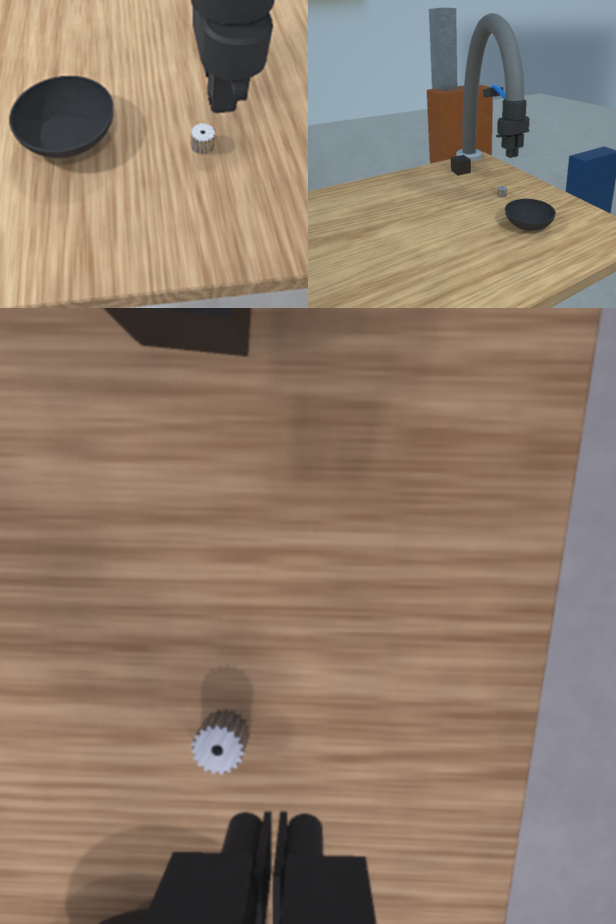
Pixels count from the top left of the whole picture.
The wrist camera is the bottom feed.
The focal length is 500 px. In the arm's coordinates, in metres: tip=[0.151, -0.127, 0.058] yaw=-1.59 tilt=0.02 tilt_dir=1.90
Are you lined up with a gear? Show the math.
Gear: at (224, 734)
Spot straight below the gripper: (292, 719)
Gap right in the image ≈ -0.032 m
Gap up in the image ≈ 0.000 m
Image right, in the arm's axes = (cos(yaw), sin(yaw)) = (cos(-1.59), sin(-1.59)) = (-0.019, -1.000)
Image up, in the arm's axes = (-sin(yaw), cos(yaw)) = (1.000, -0.019)
Move = gap right · image right + gap up · image up = -0.032 · (-0.019, -1.000) + 0.000 · (1.000, -0.019) = (0.001, 0.032) m
New position = tip + move = (0.151, -0.127) + (0.001, 0.032) = (0.152, -0.095) m
Distance to move = √(0.001² + 0.032²) = 0.032 m
Lined up (within 0.02 m)? 0.032 ≥ 0.02, so no
